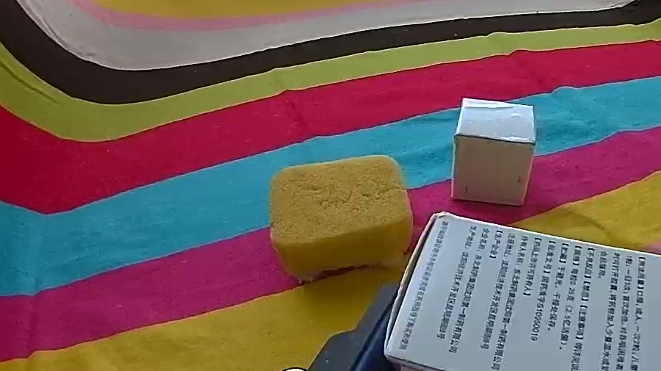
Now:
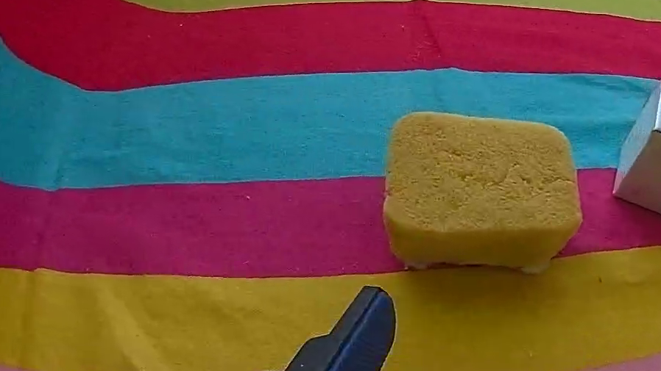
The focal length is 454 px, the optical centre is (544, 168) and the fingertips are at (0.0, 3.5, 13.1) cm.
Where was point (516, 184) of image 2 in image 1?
[359, 199]
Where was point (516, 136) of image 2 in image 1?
[357, 167]
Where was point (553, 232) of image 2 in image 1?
[391, 226]
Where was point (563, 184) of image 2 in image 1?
[394, 191]
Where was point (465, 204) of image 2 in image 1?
[324, 220]
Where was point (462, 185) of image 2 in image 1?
[321, 209]
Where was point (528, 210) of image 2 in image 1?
[369, 215]
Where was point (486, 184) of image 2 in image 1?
[338, 203]
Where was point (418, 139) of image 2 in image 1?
[287, 185]
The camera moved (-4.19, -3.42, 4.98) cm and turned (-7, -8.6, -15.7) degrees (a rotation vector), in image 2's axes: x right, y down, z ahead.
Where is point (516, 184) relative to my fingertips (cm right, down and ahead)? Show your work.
Same point in image 1: (359, 199)
Lens distortion: small
With the camera's turn undone = (359, 199) rotated by (7, 8.6, 15.7) degrees = (439, 104)
Disparity in y = 104 - 184 = -80 px
Pixels from centre = 104 - 168 = -64 px
Depth = (focal length * move down - pixels from centre * move ahead) / disparity = (454 * (-3.42) - (-64) * 4.98) / (-80) = (-1552.68 - (-318.72)) / (-80) = -1233.96 / (-80) = 15.4 cm
Right of the camera = (x - centre x) * depth / focal length = (516 - 544) * 15.4 / 454 = -0.9 cm
Down from the camera = (y - centre y) * depth / focal length = (184 - 168) * 15.4 / 454 = 0.5 cm
Offset = (right, down, depth) - fingertips = (-0.9, 0.5, 15.4) - (0.0, 3.5, 13.1) = (-0.9, -3.0, 2.3) cm
Between the fingers? no
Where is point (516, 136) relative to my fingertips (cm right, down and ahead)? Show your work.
Same point in image 1: (357, 167)
Lens distortion: too large to triangulate
Depth by eye ≈ 16.3 cm
Right of the camera = (x - centre x) * depth / focal length = (516 - 544) * 16.3 / 454 = -1.0 cm
Down from the camera = (y - centre y) * depth / focal length = (136 - 168) * 16.3 / 454 = -1.1 cm
Offset = (right, down, depth) - fingertips = (-1.0, -1.1, 16.3) - (0.0, 3.5, 13.1) = (-1.0, -4.6, 3.2) cm
Between the fingers? no
